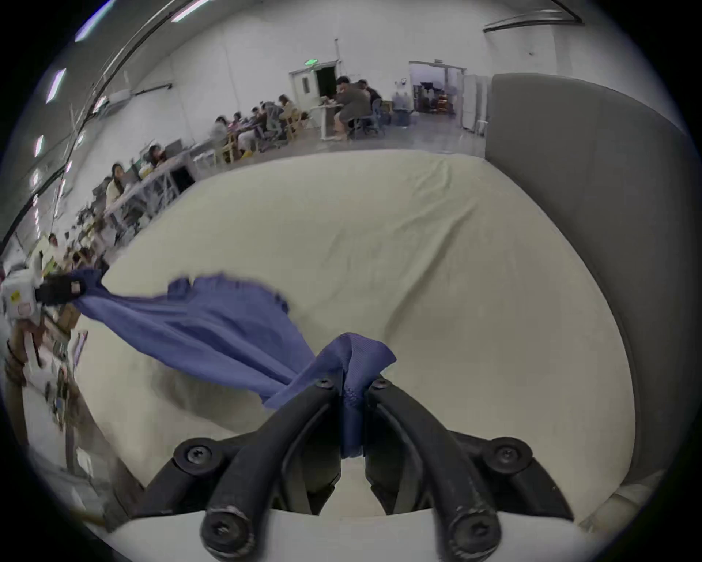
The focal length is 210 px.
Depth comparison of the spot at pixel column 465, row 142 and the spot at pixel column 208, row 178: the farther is the spot at pixel column 465, row 142.
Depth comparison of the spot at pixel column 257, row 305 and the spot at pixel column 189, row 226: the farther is the spot at pixel column 189, row 226.
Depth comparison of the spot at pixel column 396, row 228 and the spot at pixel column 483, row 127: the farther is the spot at pixel column 483, row 127.
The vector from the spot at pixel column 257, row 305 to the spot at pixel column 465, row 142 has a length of 508.9 cm.
